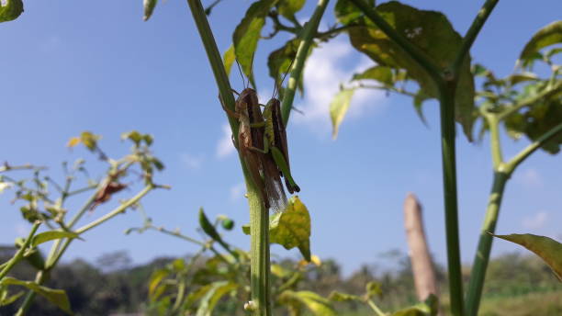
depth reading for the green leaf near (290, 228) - 0.195 m
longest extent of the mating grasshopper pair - 0.036 m
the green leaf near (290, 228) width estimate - 0.015 m
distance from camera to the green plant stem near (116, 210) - 0.281 m
